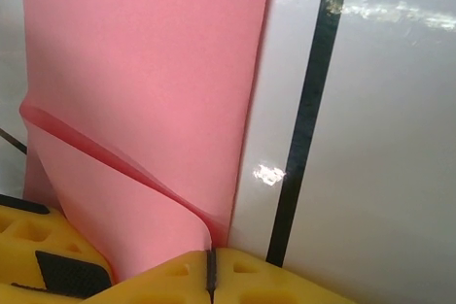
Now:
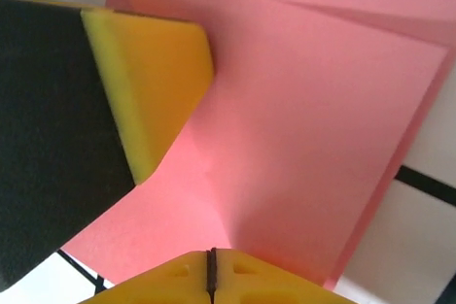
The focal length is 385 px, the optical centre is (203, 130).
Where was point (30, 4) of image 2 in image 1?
moved
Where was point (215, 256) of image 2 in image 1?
on the gripper
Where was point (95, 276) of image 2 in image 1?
out of view
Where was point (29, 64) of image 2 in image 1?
out of view
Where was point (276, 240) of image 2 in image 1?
out of view
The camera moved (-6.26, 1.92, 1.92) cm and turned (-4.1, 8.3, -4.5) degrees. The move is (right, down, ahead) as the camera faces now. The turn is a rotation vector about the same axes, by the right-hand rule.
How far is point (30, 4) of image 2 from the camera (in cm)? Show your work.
Same point in image 1: it moved, so can't triangulate
Estimated depth ≈ 6.0 cm
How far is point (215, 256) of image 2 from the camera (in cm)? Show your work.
Same point in image 1: it moves with the camera, so can't triangulate
Estimated depth ≈ 8.5 cm
